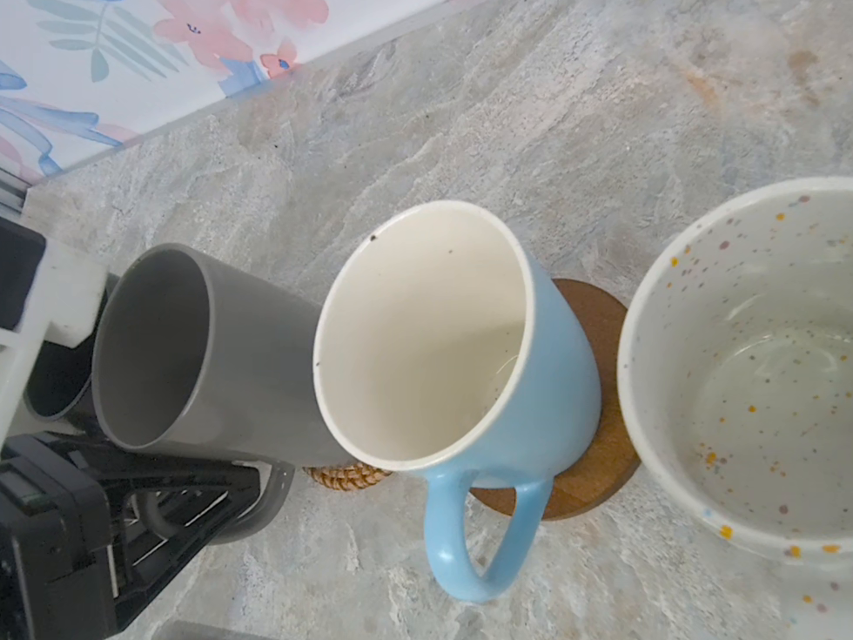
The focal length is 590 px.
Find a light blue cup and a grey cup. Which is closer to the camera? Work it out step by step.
Light blue cup: pixel (499, 417), depth ≈ 16.5 cm
Grey cup: pixel (203, 388), depth ≈ 21.6 cm
Compare the depths: 16.5 < 21.6
Answer: light blue cup
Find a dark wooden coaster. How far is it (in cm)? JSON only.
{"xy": [603, 468], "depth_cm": 25.2}
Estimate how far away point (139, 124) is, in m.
0.563
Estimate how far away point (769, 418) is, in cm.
22.4
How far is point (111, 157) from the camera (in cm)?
55.8
